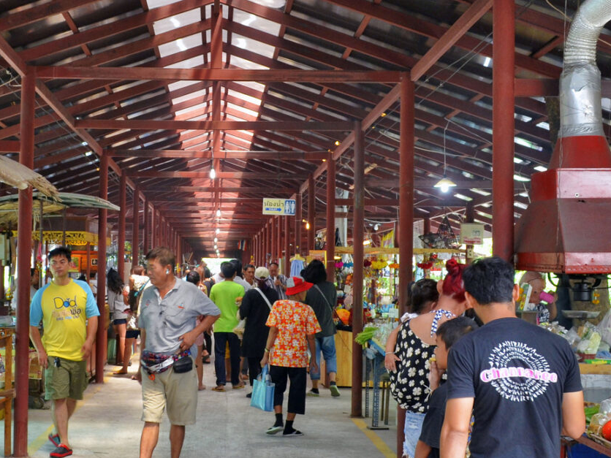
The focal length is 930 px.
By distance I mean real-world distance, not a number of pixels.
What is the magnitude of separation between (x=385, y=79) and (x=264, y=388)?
142 inches

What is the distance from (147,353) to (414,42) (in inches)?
187

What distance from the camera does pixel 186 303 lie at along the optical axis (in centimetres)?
736

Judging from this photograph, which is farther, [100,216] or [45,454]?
[100,216]

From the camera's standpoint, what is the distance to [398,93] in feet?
35.8

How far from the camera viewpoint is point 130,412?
11.0 metres

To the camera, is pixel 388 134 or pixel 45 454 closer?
pixel 45 454

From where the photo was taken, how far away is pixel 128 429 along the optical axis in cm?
982

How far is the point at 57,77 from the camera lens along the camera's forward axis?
32.5 feet

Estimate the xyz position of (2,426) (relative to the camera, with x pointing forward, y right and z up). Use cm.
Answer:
(977, -326, -214)

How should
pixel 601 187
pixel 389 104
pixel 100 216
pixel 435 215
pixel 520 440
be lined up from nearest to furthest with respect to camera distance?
pixel 520 440 < pixel 601 187 < pixel 389 104 < pixel 100 216 < pixel 435 215

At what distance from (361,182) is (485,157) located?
4925 millimetres

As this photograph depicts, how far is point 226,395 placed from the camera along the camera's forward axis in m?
13.1

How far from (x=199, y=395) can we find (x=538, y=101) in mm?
6031

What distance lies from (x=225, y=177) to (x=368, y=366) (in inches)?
585

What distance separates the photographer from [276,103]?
1529cm

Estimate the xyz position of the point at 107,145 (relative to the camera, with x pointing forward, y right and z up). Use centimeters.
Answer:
(1640, -355, 149)

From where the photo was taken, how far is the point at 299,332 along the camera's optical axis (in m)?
9.90

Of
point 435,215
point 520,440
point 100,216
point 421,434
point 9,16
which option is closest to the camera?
point 520,440

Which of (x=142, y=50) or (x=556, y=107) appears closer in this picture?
(x=556, y=107)

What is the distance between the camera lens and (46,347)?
8101mm

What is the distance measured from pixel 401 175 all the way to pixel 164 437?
3.84 meters

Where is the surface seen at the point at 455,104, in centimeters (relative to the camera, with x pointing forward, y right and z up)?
(1245, 193, 162)
